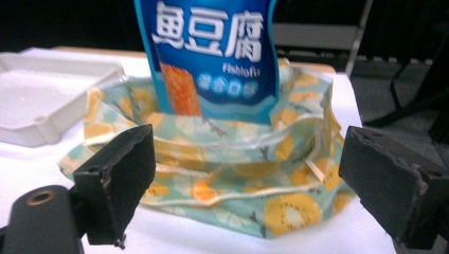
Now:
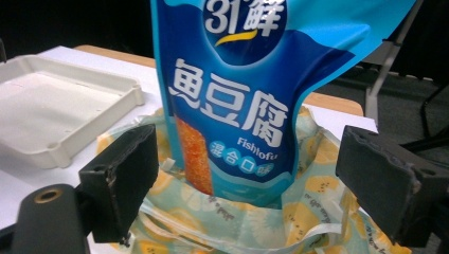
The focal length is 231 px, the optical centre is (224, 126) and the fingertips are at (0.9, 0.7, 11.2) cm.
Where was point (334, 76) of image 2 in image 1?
out of view
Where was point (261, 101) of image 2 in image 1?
[238, 23]
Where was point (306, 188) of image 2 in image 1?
[289, 100]
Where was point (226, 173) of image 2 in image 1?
[215, 104]
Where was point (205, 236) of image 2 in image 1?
[203, 148]
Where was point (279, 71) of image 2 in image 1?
out of view
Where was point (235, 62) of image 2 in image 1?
out of view
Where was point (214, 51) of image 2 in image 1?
out of view
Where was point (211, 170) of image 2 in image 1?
[201, 108]
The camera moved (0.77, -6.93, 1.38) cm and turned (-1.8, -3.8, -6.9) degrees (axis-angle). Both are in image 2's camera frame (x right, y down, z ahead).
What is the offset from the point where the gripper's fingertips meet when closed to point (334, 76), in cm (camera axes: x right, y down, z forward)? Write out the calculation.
Same point in image 1: out of view, so can't triangulate
Depth by eye ≈ 13.4 cm
Right of the camera = (x − centre x) × depth ÷ focal length = (334 − 224) × 13.4 ÷ 231 = 6.4 cm
Down from the camera = (y − centre y) × depth ÷ focal length = (76 − 126) × 13.4 ÷ 231 = -2.9 cm
From the fingertips = (right, down, depth) − fingertips = (6.4, -2.9, 13.4) − (0.9, 0.7, 11.2) = (5.5, -3.6, 2.2) cm
Between the fingers? no
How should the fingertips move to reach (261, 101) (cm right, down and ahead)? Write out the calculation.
Same point in image 1: (238, 23)
Lens distortion: small
Corrected for the turn = (238, 23) rotated by (1.8, 3.8, 6.9) degrees = (267, 17)
Disparity in y = 17 − 101 = -84 px
Pixels from centre = 17 − 126 = -109 px
Depth = (focal length × move down − pixels from centre × move ahead) ÷ disparity = (231 × (-6.93) − (-109) × 1.38) ÷ (-84) = (-1600.83 − (-150.42)) ÷ (-84) = -1450.41 ÷ (-84) = 17.3 cm
Right of the camera = (x − centre x) × depth ÷ focal length = (261 − 224) × 17.3 ÷ 231 = 2.8 cm
Down from the camera = (y − centre y) × depth ÷ focal length = (101 − 126) × 17.3 ÷ 231 = -1.9 cm
From the fingertips = (right, down, depth) − fingertips = (2.8, -1.9, 17.3) − (0.9, 0.7, 11.2) = (1.9, -2.6, 6.1) cm
Between the fingers? no
